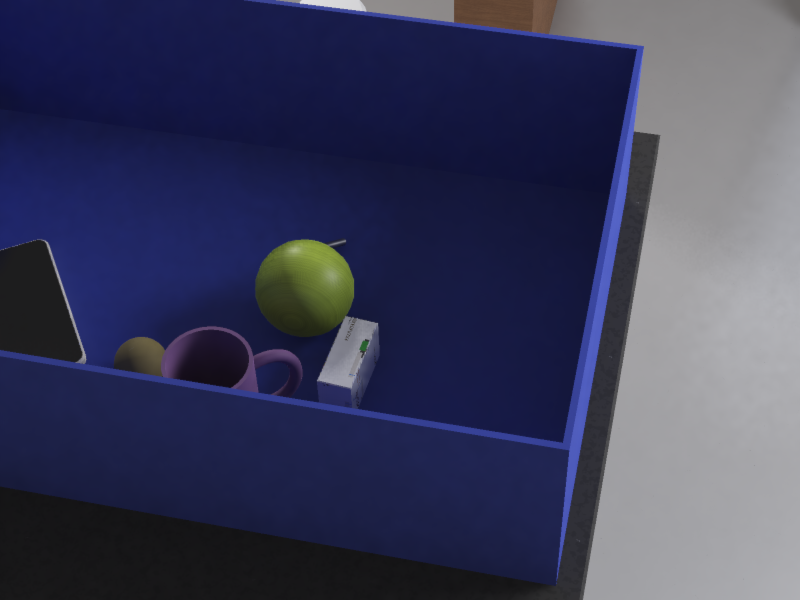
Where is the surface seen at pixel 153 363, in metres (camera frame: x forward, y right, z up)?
(1.242, -0.192, -0.049)

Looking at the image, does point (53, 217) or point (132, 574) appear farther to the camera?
point (53, 217)

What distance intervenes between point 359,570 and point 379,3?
183.5cm

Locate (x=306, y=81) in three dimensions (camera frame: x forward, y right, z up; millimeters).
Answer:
(1374, -81, 189)

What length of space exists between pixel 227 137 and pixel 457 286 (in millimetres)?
273

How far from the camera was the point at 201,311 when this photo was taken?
52.01 inches

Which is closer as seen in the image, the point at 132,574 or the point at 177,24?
the point at 132,574

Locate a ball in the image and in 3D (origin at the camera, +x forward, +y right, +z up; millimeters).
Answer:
(140, 356), at (1239, -202, -44)

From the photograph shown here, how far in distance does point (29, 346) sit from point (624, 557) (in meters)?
1.05

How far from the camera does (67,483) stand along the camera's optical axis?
1191 millimetres

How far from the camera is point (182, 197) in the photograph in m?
1.41

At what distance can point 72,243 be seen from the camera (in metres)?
1.37

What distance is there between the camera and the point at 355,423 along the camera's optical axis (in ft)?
3.44

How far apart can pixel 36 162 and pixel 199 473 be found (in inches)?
17.00

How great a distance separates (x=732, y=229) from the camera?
2.47m

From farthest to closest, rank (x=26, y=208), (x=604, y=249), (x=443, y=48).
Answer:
(x=26, y=208), (x=443, y=48), (x=604, y=249)

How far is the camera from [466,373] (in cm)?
127.2

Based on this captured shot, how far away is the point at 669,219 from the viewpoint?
248.9 centimetres
